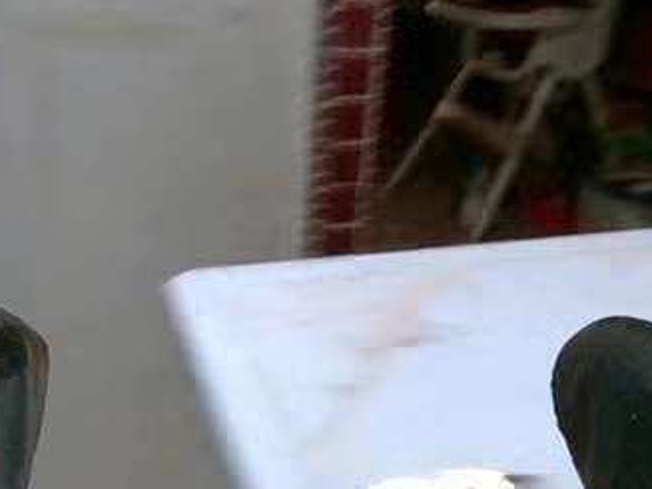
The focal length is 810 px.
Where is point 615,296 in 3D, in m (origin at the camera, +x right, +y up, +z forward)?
(0.180, -0.033, 0.533)

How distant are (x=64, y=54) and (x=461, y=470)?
0.649 m

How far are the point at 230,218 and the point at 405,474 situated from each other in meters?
0.623

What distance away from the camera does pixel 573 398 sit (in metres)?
0.104

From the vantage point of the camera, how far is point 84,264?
35.59 inches

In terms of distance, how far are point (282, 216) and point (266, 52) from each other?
188mm

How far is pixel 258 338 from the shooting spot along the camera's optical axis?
1.474ft

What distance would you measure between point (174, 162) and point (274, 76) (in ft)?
0.474

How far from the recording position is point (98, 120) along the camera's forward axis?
0.857 meters

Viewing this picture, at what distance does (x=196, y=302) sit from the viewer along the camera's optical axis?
0.484m

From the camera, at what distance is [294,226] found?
96.8 centimetres

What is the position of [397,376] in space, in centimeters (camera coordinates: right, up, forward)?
(3.6, -6.8, 42.4)

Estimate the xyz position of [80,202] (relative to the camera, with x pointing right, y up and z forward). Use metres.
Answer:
(-0.275, 0.048, 0.878)

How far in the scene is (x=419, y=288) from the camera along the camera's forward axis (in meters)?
0.522

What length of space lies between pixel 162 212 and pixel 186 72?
157 millimetres

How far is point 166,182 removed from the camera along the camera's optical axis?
2.956ft

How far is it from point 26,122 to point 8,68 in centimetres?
5.7

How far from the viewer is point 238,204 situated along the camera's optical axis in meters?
0.936
